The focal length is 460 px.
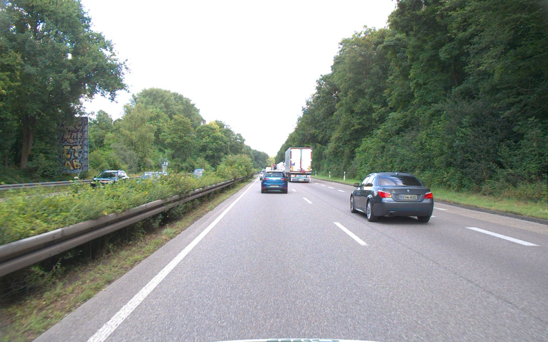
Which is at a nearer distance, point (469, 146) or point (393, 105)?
point (469, 146)

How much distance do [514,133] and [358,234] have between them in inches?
656

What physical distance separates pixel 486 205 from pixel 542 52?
9.13 m

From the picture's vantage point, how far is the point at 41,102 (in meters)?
36.7

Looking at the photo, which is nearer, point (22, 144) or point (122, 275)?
point (122, 275)

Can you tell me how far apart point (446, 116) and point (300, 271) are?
2592 centimetres

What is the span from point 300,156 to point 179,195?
40.8 meters

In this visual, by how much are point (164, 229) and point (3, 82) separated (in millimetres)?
24533

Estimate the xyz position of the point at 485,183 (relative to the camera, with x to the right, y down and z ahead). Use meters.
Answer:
(10.85, 0.79, 24.15)

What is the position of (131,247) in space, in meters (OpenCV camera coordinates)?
(-2.79, 1.45, 8.77)

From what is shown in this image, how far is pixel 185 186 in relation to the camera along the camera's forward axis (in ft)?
45.1

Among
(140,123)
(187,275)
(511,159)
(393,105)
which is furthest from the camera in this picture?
(140,123)

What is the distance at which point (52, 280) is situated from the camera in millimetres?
5537

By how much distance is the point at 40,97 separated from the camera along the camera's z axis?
116ft

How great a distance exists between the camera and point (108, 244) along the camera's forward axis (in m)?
7.94

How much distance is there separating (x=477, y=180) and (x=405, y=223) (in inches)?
548

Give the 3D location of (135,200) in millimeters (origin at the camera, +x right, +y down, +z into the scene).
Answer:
(-2665, 567, 8561)

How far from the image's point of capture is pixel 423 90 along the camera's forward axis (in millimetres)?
35047

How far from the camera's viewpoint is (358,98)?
63662 mm

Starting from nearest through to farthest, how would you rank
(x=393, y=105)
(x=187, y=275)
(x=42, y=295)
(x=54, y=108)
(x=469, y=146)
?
1. (x=42, y=295)
2. (x=187, y=275)
3. (x=469, y=146)
4. (x=54, y=108)
5. (x=393, y=105)

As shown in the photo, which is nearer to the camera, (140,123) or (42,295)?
(42,295)

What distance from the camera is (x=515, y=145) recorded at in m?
23.2

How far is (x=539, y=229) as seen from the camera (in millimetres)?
12078
